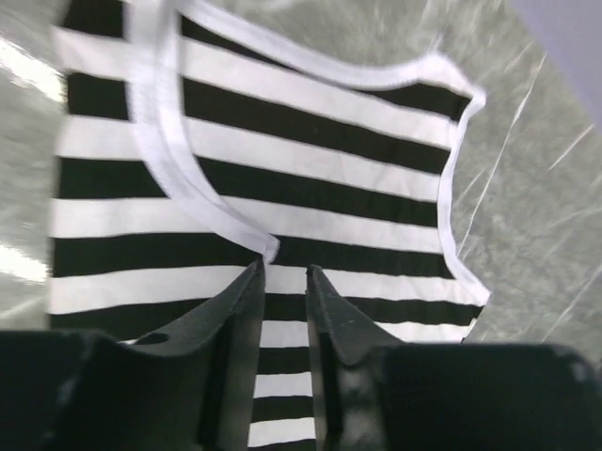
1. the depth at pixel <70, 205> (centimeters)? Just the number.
18.3
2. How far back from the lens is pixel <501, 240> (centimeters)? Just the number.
31.2
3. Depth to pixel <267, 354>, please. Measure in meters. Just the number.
0.245
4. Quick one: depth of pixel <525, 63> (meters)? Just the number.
0.282
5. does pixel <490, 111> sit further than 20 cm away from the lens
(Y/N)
Y.
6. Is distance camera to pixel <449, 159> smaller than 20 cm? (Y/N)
N.
